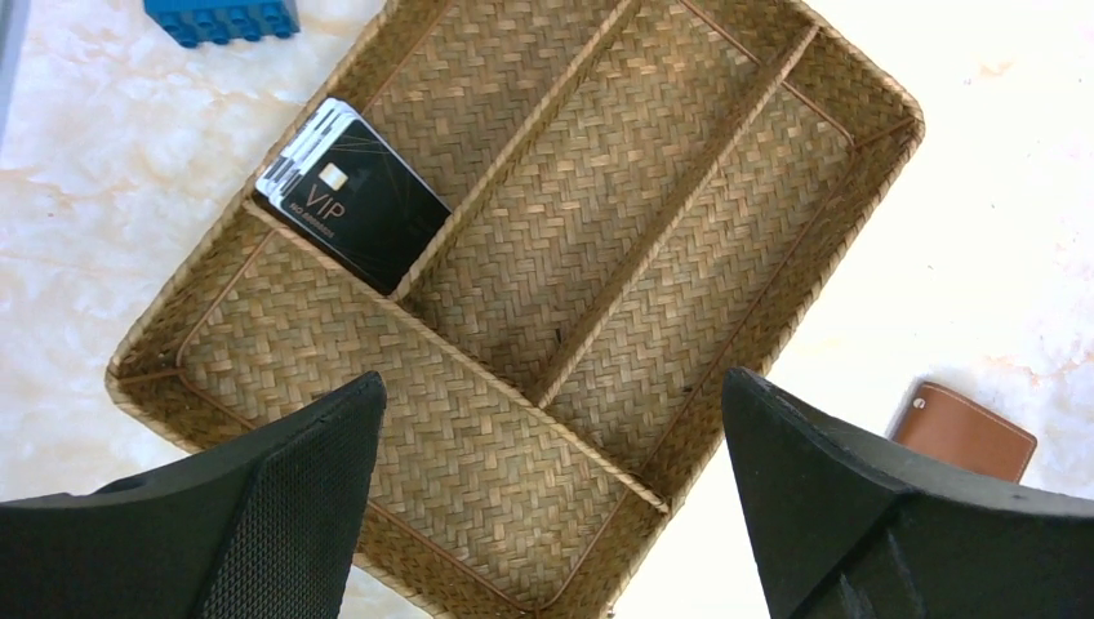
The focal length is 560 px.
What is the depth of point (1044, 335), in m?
0.372
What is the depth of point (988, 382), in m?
0.366
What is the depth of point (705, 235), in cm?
33.7
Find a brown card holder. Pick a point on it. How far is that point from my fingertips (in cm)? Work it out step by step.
Where the fingertips would meet: pixel (556, 382), depth ≈ 14.9 cm
Brown card holder: pixel (951, 431), depth ≈ 34.4 cm
Ahead = object depth − fingertip depth = 34.4 − 14.9 = 19.5 cm
Right of the fingertips ≈ 24.6 cm
Down from the fingertips ≈ 5.7 cm
Distance = √(ahead² + right² + down²) = √(19.5² + 24.6² + 5.7²) = 31.9 cm
